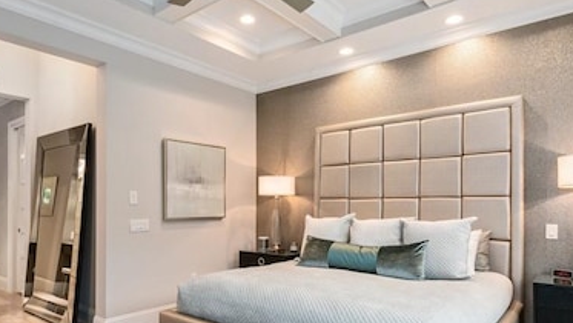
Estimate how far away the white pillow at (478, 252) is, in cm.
321.3
